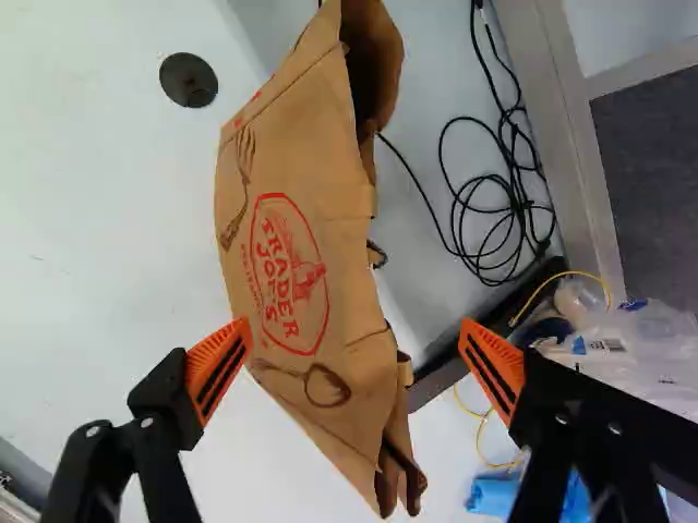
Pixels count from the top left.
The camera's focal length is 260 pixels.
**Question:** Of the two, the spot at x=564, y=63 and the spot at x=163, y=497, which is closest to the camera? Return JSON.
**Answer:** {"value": "spot at x=163, y=497"}

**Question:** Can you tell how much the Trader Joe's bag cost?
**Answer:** No, the photo can't show its price.

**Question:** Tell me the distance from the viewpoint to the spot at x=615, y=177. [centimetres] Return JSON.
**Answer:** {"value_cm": 54.7}

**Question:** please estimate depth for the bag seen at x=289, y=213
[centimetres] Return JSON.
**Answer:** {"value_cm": 22.0}

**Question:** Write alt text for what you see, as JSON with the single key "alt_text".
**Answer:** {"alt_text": "A printed Trader Joe's bag lies on a white surface between two orange-tipped gripper fingers, with a tangled black cable nearby."}

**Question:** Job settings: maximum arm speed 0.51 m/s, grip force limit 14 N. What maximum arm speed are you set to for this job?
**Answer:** 0.51 m/s

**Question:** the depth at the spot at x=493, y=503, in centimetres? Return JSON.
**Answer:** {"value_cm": 72.0}

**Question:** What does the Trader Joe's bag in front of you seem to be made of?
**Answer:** It seems to be made of brown paper.

